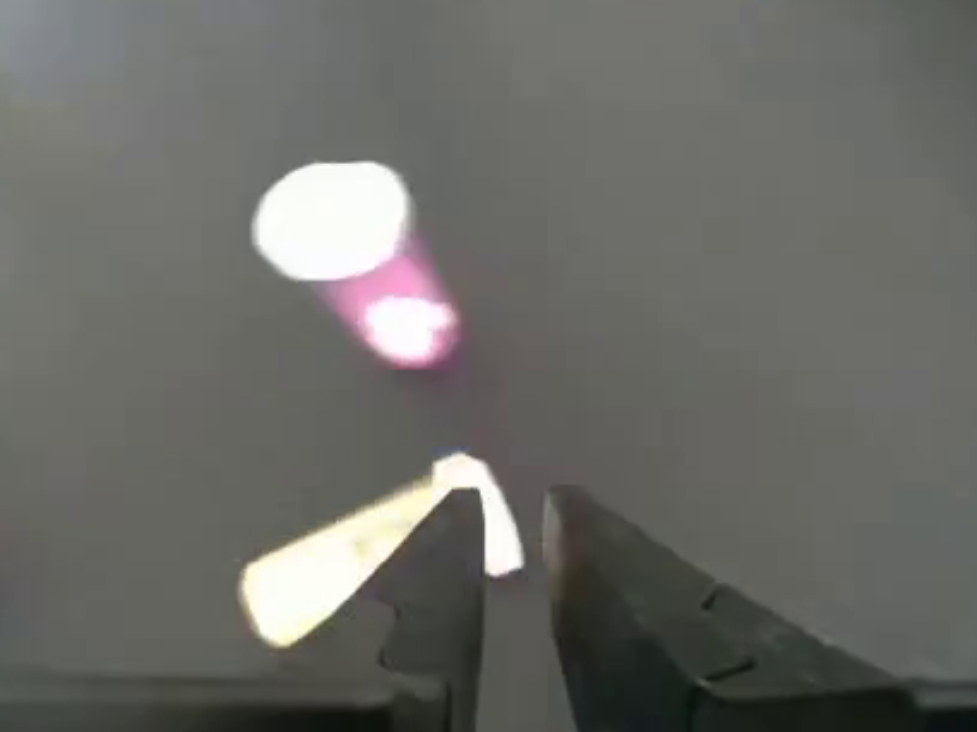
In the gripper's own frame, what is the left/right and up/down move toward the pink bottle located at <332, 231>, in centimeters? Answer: 3.3 cm left / 2.7 cm up
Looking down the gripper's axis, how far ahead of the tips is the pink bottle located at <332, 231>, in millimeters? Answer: 74 mm
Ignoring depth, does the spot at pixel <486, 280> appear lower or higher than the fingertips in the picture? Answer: higher
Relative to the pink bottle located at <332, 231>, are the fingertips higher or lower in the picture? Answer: lower
